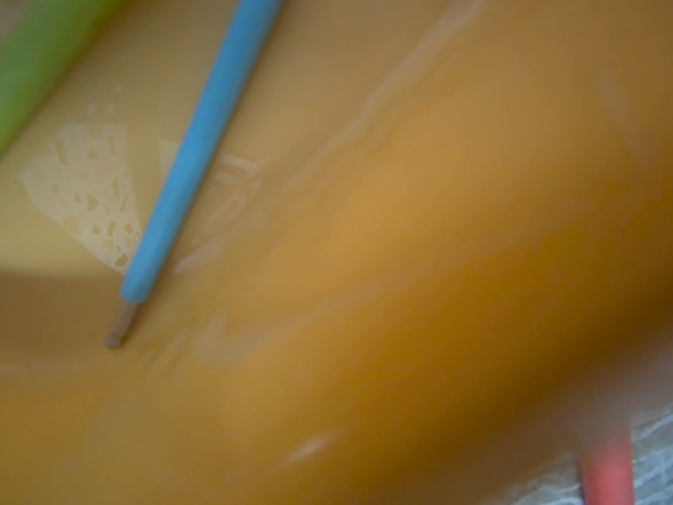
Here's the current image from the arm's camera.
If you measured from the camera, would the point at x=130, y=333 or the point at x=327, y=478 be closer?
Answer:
the point at x=327, y=478
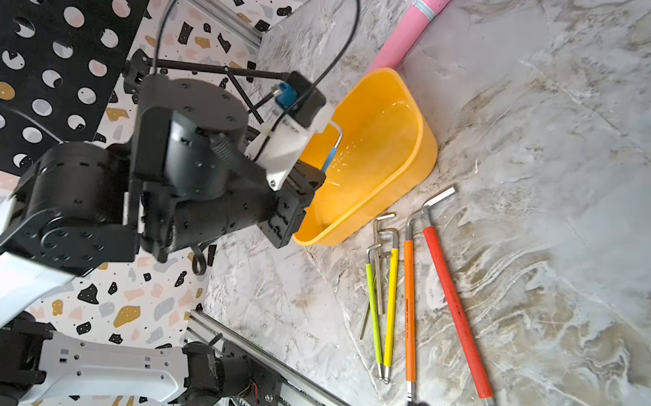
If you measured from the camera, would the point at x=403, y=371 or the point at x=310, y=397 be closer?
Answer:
the point at x=403, y=371
